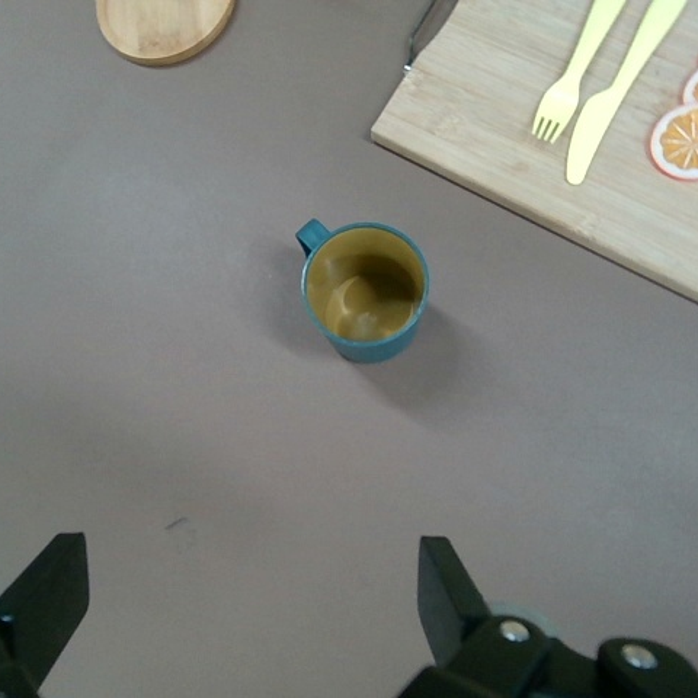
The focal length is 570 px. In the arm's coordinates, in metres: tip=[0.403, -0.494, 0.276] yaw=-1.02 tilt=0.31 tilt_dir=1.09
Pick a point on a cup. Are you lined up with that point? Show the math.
Cup: at (365, 272)
Where the gripper would land: (337, 497)
Offset right in the picture ~ 0.030 m
Offset up in the picture ~ 0.177 m
Picture right, in the arm's axes = (cos(yaw), sin(yaw)) = (cos(-1.02), sin(-1.02)) = (0.523, -0.852)
Picture up, in the arm's axes = (-sin(yaw), cos(yaw)) = (0.852, 0.523)
Move = offset right * picture right + offset up * picture up = 0.030 * (0.523, -0.852) + 0.177 * (0.852, 0.523) = (0.166, 0.067) m
Target = tip + move = (0.403, -0.494) + (0.166, 0.067) = (0.569, -0.427) m
Length of the move = sqrt(0.166**2 + 0.067**2) = 0.179 m
Lined up (within 0.02 m)? 0.179 >= 0.02, so no
